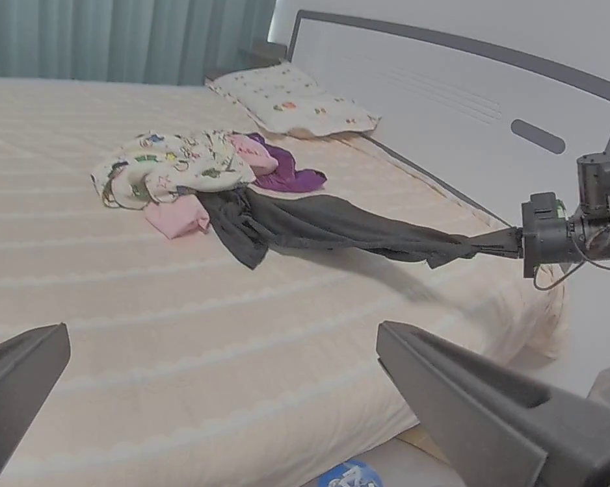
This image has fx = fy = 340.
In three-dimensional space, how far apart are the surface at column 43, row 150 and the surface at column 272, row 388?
Around 67 centimeters, point to point.
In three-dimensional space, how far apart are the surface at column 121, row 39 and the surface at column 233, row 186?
Around 138 centimeters, point to point.
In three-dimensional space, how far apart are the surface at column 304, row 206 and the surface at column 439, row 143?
Around 63 centimeters, point to point.
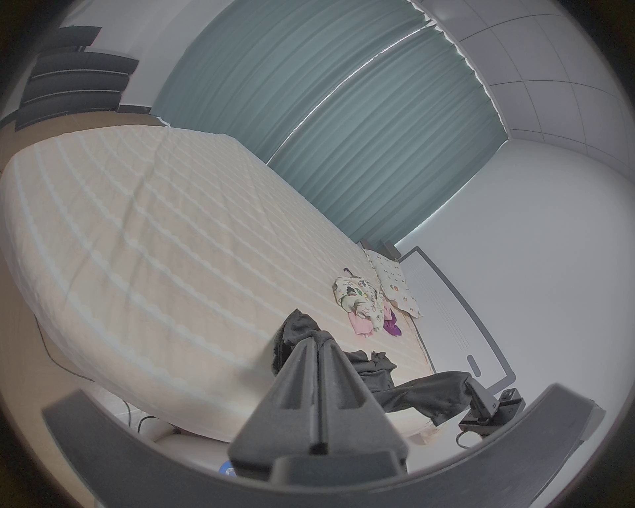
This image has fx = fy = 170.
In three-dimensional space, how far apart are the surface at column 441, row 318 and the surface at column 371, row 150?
Around 160 centimeters, point to point.
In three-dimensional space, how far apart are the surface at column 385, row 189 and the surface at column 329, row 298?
Around 152 centimeters, point to point.
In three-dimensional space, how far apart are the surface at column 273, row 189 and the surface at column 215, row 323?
Around 88 centimeters, point to point.
